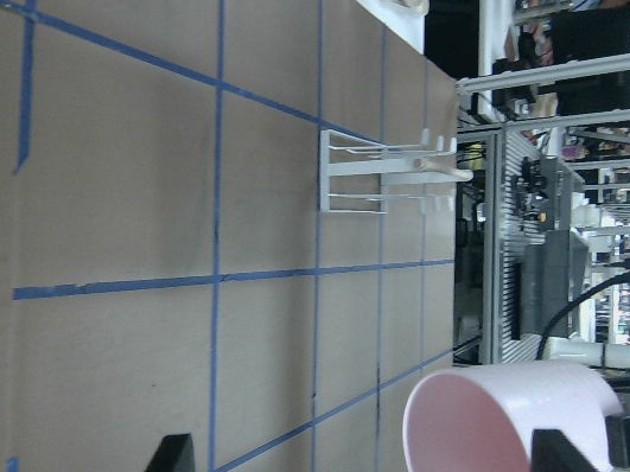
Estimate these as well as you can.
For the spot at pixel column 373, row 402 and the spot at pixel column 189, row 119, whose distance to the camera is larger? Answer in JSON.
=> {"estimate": "spot at pixel column 373, row 402"}
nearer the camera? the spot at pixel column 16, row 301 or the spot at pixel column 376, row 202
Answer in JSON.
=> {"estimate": "spot at pixel column 16, row 301"}
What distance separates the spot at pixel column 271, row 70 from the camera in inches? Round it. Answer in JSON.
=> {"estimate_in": 31}
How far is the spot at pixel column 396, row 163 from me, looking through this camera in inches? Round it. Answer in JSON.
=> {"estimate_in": 33}
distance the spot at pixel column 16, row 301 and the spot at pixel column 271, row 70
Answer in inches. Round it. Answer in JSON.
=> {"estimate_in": 18}
